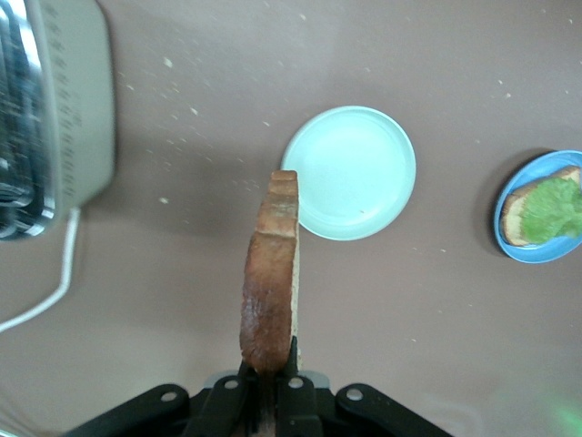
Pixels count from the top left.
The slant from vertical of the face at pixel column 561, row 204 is 81°.
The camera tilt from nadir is 22°.
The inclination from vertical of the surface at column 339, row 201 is 88°.
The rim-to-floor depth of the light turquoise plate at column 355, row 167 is 1.2 centimeters.
